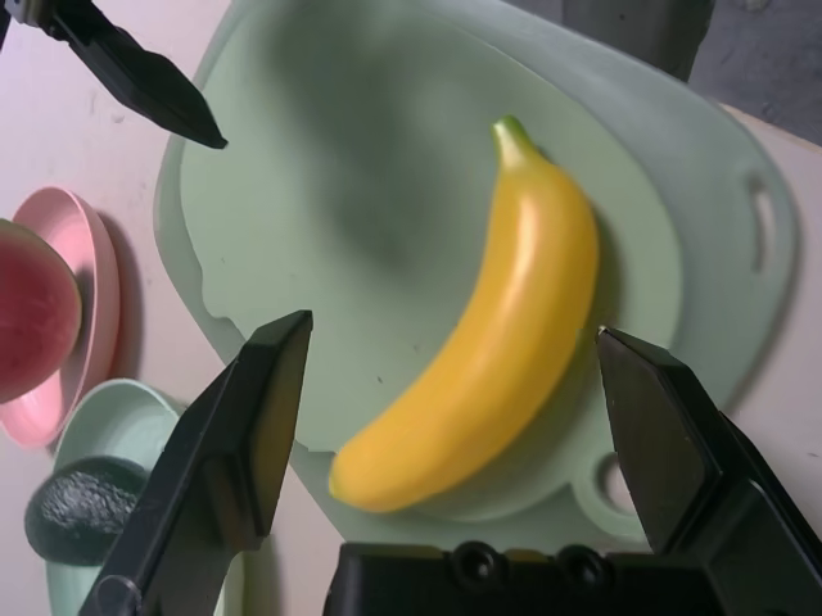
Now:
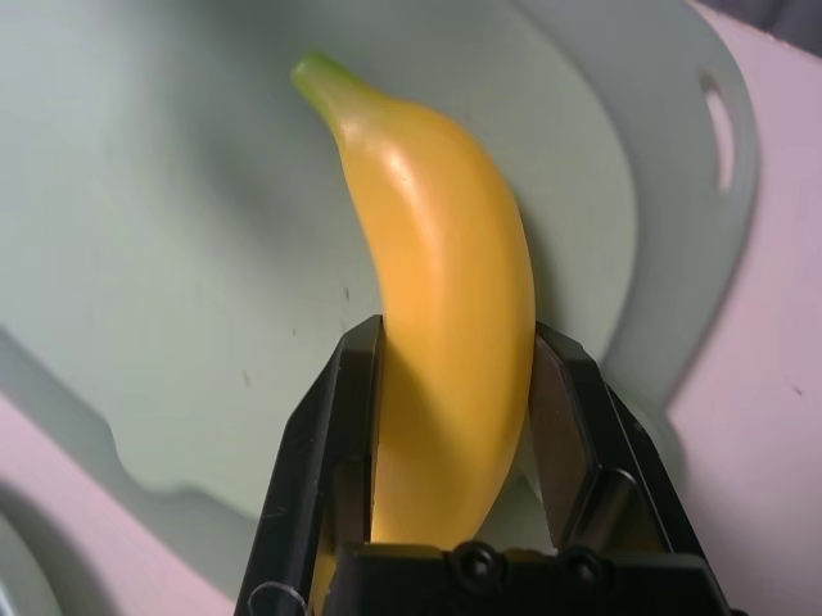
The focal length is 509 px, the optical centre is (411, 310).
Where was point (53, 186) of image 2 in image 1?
[276, 226]
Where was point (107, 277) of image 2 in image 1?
[300, 293]
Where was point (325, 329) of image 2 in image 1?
[439, 349]
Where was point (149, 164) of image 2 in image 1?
[337, 216]
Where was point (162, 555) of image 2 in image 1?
[307, 497]
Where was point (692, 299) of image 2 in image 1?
[730, 363]
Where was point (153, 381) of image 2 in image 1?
[319, 371]
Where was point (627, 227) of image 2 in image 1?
[676, 297]
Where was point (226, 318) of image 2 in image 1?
[373, 332]
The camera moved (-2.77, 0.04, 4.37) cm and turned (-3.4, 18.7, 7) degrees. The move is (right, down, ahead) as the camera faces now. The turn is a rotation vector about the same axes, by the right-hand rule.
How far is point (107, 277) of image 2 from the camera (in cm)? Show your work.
In image 1: (300, 293)
Lens distortion: small
Without the rotation = (300, 293) rotated by (3.4, -18.7, -7) degrees = (101, 285)
Parallax in y = 285 - 277 = 8 px, too small to triangulate
Estimated depth ≈ 17.9 cm
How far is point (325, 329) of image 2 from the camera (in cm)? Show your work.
In image 1: (439, 349)
Lens distortion: small
Without the rotation = (439, 349) rotated by (3.4, -18.7, -7) degrees = (273, 326)
Parallax in x = 273 - 325 = -52 px
Pixels from centre = 273 - 411 = -138 px
Depth = (focal length * move right - pixels from centre * move ahead) / parallax = (509 * (-2.77) - (-138) * 4.37) / (-52) = (-1409.93 - (-603.06)) / (-52) = -806.87 / (-52) = 15.5 cm
